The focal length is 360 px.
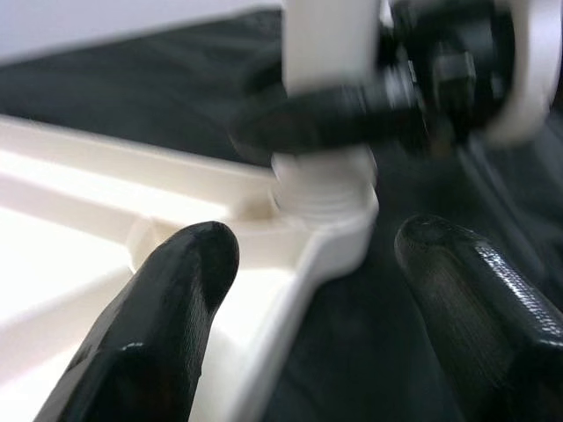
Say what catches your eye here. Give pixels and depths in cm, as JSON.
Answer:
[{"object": "blurred threaded socket", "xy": [321, 189], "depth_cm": 16.2}]

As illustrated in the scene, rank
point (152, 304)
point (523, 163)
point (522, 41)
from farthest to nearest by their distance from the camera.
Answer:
1. point (523, 163)
2. point (522, 41)
3. point (152, 304)

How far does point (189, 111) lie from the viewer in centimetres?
32.3

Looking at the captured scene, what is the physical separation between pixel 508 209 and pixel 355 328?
13.8 cm

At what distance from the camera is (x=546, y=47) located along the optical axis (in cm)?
10.1

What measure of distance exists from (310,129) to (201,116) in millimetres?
219

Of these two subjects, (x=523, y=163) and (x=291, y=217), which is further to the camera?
(x=523, y=163)

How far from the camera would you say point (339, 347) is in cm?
15.0

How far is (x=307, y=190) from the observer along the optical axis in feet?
0.539

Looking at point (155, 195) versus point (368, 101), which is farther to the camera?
point (155, 195)

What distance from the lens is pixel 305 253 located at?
0.534 ft

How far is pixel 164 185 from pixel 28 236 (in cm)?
7.8

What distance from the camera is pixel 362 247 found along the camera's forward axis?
0.595 feet

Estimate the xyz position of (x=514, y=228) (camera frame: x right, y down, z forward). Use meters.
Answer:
(0.136, 0.011, 0.211)

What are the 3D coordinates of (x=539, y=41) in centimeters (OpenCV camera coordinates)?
(7.2, -4.8, 10.1)

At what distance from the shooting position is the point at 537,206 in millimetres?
226

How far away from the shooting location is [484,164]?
0.260 m

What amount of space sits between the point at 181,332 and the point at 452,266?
0.052m
